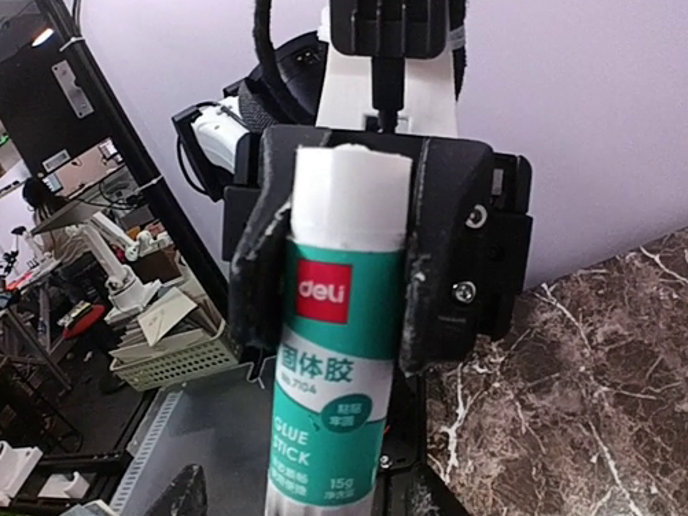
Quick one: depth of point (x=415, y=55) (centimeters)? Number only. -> 13.2
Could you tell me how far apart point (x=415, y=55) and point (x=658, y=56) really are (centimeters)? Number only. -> 60.3
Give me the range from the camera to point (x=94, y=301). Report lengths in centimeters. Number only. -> 277.9
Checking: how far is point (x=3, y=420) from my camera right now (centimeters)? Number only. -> 220.0
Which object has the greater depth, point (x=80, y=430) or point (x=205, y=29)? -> point (x=80, y=430)
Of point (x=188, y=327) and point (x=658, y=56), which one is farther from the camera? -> point (x=188, y=327)
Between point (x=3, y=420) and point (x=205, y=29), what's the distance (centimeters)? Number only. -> 279.9
